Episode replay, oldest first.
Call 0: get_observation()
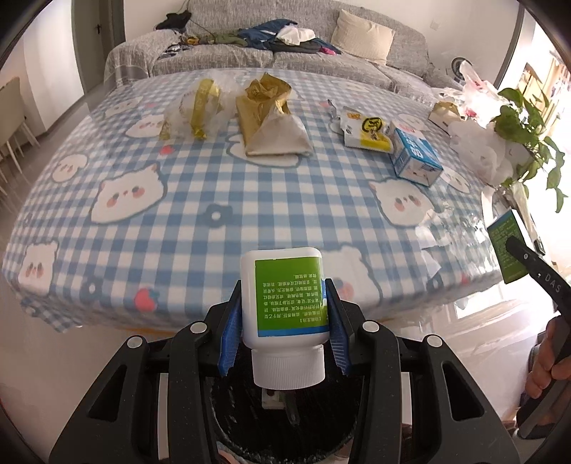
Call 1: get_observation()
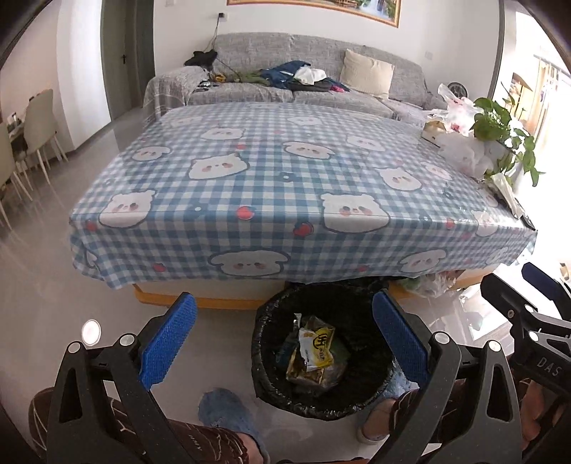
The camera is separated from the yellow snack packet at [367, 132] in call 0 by 31 cm.
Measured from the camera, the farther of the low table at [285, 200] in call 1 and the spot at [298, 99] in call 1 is the spot at [298, 99] in call 1.
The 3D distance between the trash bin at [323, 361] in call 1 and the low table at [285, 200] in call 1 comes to 36 cm.
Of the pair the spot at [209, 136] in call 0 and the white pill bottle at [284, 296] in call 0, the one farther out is the spot at [209, 136] in call 0.
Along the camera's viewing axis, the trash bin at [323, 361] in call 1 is 42 cm out.
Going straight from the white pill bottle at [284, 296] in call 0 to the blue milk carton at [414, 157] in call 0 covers 26 cm.
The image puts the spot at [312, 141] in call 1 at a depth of 45 cm.
